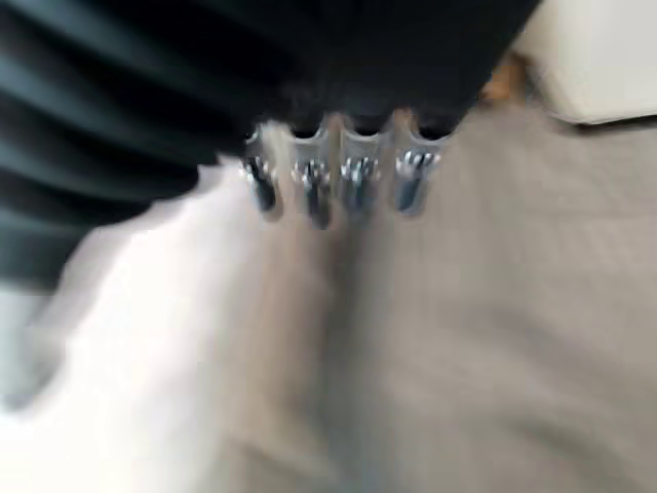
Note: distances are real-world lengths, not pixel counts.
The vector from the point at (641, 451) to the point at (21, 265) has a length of 0.325 m.
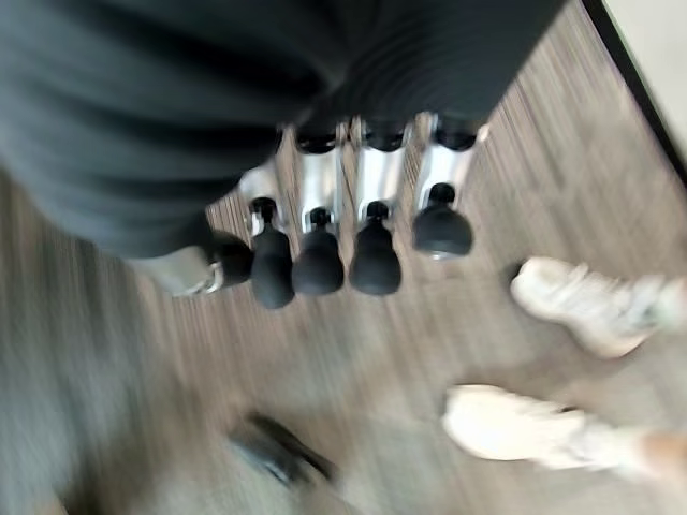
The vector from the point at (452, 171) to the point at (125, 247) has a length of 0.103 m.
